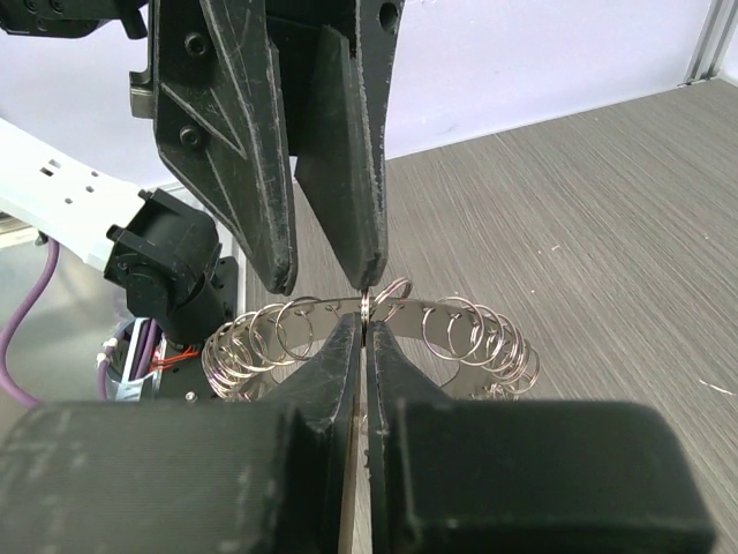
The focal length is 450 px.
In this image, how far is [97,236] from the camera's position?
340mm

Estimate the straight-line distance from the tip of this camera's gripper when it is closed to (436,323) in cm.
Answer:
2.7

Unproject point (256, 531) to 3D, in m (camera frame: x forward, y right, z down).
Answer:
(0.030, -0.008, 0.017)

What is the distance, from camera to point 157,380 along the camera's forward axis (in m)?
0.429

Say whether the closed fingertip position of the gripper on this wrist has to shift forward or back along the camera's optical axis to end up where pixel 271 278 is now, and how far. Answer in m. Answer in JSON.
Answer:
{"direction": "back", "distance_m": 0.028}

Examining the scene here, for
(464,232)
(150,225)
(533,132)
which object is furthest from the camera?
(533,132)

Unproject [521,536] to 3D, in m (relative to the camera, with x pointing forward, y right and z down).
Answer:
(0.029, 0.010, 0.017)

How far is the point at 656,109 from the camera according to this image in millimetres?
615

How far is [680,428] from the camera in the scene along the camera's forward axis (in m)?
0.326

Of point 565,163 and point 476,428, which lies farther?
point 565,163

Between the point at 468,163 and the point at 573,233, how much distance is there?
181 mm

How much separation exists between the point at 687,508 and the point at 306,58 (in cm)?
15.8

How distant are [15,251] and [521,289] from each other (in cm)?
68.7

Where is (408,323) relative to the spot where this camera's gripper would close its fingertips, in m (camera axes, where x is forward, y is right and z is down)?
(0.007, 0.016, -0.002)

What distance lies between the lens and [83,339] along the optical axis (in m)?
0.492

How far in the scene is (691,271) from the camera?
16.52 inches

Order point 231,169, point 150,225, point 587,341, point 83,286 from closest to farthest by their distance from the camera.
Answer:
point 231,169 → point 150,225 → point 587,341 → point 83,286

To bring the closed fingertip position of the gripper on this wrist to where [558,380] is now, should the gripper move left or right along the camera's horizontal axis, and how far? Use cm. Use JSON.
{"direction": "right", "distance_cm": 15.7}

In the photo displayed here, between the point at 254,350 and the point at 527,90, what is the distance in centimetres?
65.6

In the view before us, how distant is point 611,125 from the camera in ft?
1.992

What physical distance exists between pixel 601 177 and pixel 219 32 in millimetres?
528

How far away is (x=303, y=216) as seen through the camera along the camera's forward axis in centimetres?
58.0

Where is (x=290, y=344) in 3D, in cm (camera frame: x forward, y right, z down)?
(16.1, -2.9, 2.4)

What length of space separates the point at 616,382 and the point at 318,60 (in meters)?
0.338

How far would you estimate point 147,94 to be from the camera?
0.153 metres

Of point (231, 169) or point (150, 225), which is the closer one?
point (231, 169)

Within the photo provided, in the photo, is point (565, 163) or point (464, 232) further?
point (565, 163)
